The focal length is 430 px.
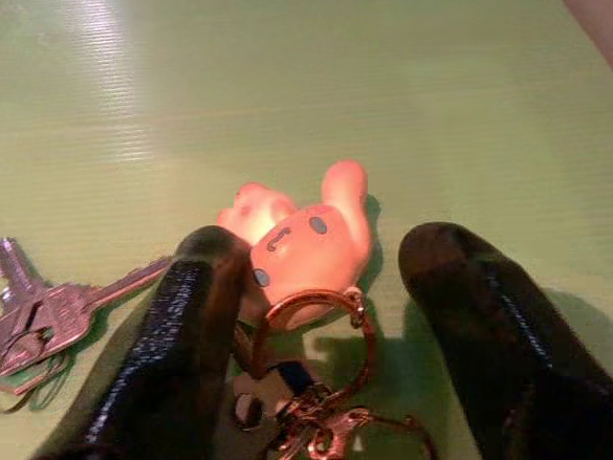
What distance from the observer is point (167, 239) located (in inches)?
5.13

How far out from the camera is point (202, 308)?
0.069 m

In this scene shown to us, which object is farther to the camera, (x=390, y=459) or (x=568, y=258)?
(x=568, y=258)

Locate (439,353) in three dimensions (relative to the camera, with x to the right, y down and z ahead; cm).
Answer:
(3.3, 3.1, 10.6)

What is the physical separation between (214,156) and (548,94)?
0.123 m

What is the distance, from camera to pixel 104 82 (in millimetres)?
170

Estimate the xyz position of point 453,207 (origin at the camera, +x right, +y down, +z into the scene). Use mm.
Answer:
(45, -7, 130)

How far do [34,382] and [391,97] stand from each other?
14.3 cm

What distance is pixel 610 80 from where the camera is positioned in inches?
6.18

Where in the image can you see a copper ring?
(301,325)

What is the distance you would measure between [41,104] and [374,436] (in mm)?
170

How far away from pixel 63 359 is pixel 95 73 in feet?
0.392

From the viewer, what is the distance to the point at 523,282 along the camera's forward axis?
0.070 meters

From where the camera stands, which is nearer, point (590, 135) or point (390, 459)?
point (390, 459)

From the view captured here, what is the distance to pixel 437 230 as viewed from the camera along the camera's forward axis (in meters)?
0.092

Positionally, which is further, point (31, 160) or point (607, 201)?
point (31, 160)

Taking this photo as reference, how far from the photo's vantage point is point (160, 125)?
0.156 m

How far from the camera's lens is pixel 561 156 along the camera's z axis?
0.138 m
